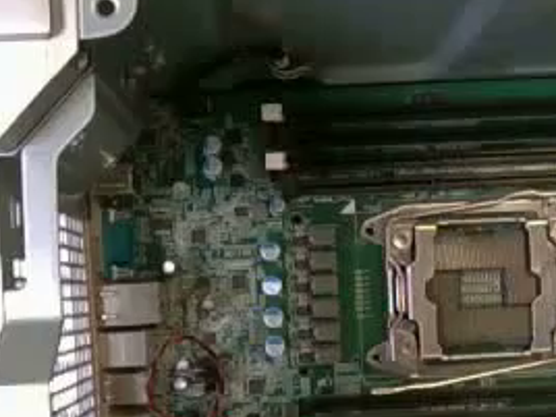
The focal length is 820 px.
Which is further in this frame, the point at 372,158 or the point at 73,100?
the point at 372,158

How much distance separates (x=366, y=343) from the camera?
354 mm

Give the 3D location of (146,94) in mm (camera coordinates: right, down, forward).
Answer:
(-53, -45, 338)

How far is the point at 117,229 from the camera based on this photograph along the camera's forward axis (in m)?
0.353

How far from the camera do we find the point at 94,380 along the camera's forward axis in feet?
1.035

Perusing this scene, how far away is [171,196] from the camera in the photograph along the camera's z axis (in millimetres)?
362

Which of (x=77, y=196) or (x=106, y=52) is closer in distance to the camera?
(x=106, y=52)

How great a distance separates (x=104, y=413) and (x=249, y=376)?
0.066 metres

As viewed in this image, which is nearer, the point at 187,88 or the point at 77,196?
the point at 77,196

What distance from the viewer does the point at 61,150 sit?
0.749ft

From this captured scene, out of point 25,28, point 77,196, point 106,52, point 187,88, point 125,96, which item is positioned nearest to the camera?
point 25,28

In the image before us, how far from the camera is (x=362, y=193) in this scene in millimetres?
361

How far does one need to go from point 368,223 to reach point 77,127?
16.3 cm

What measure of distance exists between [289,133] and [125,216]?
0.259ft

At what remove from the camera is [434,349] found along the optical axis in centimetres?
34.6

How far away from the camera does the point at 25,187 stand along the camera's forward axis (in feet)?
0.745

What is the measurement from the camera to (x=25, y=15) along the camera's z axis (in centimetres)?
21.6

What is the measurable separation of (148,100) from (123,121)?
2.88 inches

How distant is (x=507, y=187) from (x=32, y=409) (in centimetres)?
23.3

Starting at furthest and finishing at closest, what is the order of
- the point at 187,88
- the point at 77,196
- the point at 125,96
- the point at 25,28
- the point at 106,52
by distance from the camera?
the point at 187,88
the point at 77,196
the point at 125,96
the point at 106,52
the point at 25,28

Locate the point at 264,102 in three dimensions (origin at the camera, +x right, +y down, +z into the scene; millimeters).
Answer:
(-6, -45, 365)

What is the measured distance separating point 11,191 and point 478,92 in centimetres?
21.7

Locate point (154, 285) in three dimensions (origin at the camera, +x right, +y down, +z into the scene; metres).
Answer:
(-0.050, 0.031, 0.328)
